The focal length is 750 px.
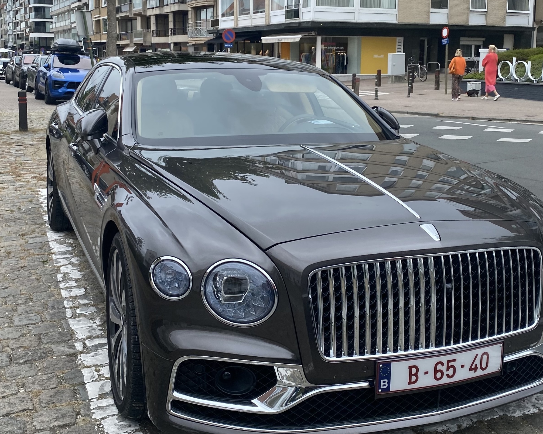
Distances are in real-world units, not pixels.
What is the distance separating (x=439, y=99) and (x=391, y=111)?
5530 millimetres

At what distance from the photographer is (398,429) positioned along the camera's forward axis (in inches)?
108

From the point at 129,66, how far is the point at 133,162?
1.26 meters

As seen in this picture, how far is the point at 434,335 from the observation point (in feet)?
8.96

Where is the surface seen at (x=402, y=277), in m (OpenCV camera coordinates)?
(0.47, 0.22, 2.67)

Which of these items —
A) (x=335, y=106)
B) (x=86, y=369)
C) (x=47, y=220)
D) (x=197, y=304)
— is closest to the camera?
(x=197, y=304)

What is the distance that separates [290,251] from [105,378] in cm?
164

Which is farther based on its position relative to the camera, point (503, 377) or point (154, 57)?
point (154, 57)

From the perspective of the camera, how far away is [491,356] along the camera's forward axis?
2.83 metres

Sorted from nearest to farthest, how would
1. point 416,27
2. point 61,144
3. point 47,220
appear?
1. point 61,144
2. point 47,220
3. point 416,27

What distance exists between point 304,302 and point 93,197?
1896 millimetres

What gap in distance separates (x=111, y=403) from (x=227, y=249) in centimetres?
127

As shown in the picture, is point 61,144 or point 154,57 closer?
point 154,57

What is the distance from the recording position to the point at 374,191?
10.3ft

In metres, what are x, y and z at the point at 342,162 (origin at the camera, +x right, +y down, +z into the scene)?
(0.35, -0.27, 3.66)

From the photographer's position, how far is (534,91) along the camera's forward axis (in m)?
25.3

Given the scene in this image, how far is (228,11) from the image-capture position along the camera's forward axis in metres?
57.3

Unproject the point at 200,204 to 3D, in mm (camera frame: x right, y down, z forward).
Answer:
(-291, -52, 3059)

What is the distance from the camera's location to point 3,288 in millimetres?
5435

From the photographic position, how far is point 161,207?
3083 millimetres

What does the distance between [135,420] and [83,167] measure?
1.87 metres

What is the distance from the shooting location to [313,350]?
262 cm

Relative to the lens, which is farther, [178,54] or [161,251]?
[178,54]
